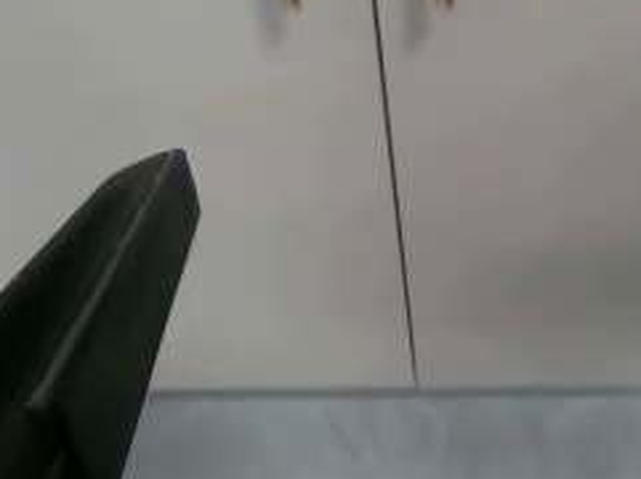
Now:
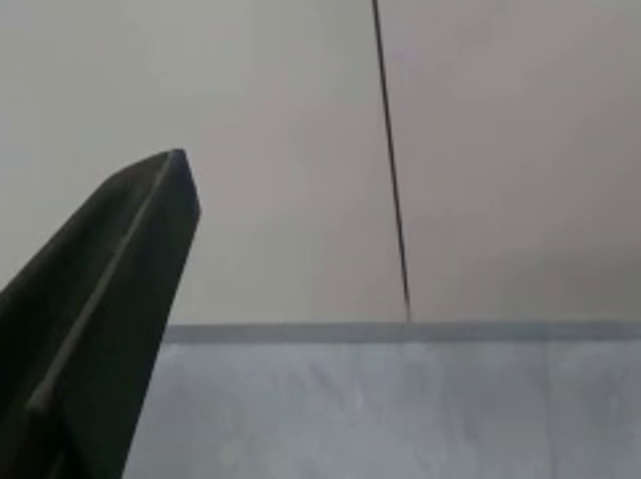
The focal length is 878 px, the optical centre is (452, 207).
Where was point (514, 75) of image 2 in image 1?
[512, 194]
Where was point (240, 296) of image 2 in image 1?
[257, 358]
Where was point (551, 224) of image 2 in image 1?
[545, 309]
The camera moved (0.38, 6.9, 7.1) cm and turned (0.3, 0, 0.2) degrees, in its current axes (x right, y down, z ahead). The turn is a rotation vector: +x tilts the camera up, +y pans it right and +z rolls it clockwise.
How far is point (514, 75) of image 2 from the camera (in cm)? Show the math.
Match in image 1: (512, 194)
Lens distortion: small
Corrected for the turn = (512, 194) rotated by (-0.3, 0, -0.2) degrees = (512, 198)
Disparity in y = 198 - 75 = 123 px
Pixels from centre = 198 - 207 = -9 px
Depth = (focal length × move down - pixels from centre × move ahead) / disparity = (878 × 6.9 - (-9) × 7.1) / 123 = (6058.2 - (-63.9)) / 123 = 6122.1 / 123 = 49.8 cm
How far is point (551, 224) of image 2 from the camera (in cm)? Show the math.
Match in image 1: (545, 309)
Lens distortion: small
Corrected for the turn = (545, 309) rotated by (-0.3, 0, -0.2) degrees = (545, 313)
Disparity in y = 313 - 224 = 89 px
Pixels from centre = 313 - 207 = 106 px
Depth = (focal length × move down - pixels from centre × move ahead) / disparity = (878 × 6.9 - 106 × 7.1) / 89 = (6058.2 - 752.6) / 89 = 5305.6 / 89 = 59.6 cm
